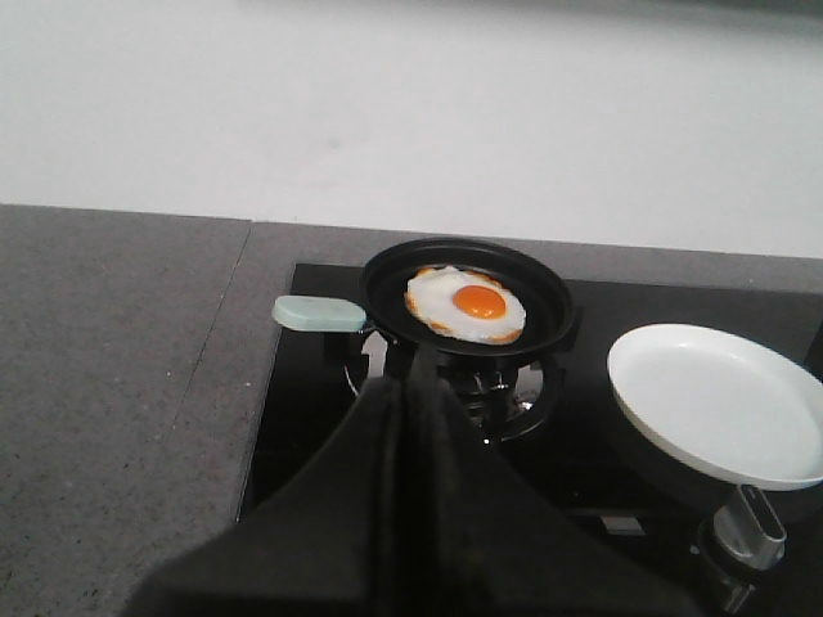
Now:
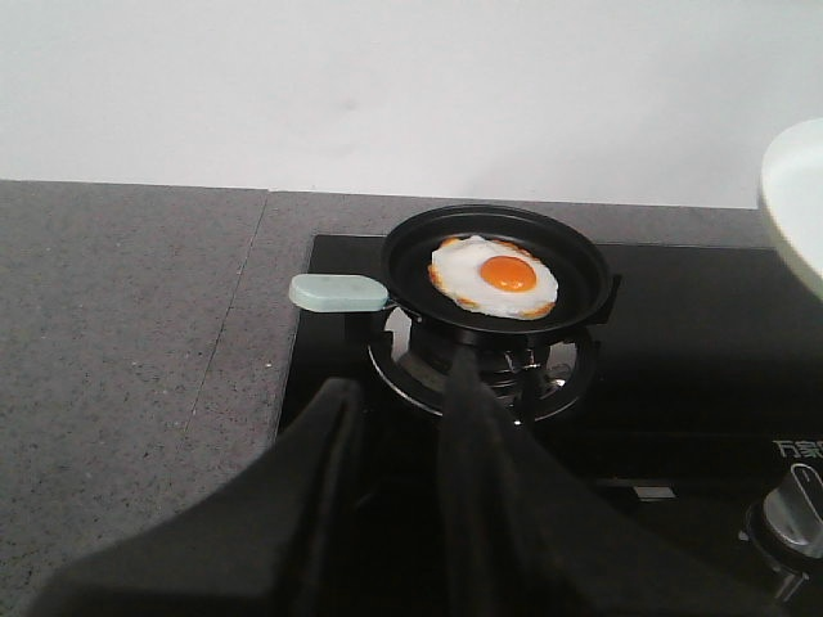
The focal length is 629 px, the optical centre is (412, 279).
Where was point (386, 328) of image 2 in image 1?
[363, 351]
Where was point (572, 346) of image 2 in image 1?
[539, 373]
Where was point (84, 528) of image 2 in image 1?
[63, 534]
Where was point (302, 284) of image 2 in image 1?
[285, 304]
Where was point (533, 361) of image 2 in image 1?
[500, 383]
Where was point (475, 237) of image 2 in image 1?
[449, 267]
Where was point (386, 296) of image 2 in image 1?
[364, 318]
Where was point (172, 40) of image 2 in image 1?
[167, 75]
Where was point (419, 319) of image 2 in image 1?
[395, 341]
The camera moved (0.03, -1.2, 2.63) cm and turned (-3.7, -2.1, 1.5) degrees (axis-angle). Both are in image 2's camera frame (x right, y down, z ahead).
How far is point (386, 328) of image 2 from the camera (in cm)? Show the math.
Same point in image 1: (363, 351)
Lens distortion: small
Corrected for the turn = (363, 351) rotated by (3.7, 2.1, -1.5) degrees = (388, 311)
Disparity in y = 311 - 328 = -17 px
Pixels from centre = 311 - 279 = 32 px
Depth = (focal length × move down - pixels from centre × move ahead) / disparity = (629 × (-1.2) - 32 × 2.63) / (-17) = (-754.8 - 84.16) / (-17) = -838.96 / (-17) = 49.4 cm
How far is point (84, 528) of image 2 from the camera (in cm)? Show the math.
Same point in image 1: (63, 534)
Lens distortion: small
Corrected for the turn = (63, 534) rotated by (3.7, 2.1, -1.5) degrees = (106, 492)
Disparity in y = 492 - 528 = -36 px
Pixels from centre = 492 - 279 = 213 px
Depth = (focal length × move down - pixels from centre × move ahead) / disparity = (629 × (-1.2) - 213 × 2.63) / (-36) = (-754.8 - 560.19) / (-36) = -1314.99 / (-36) = 36.5 cm
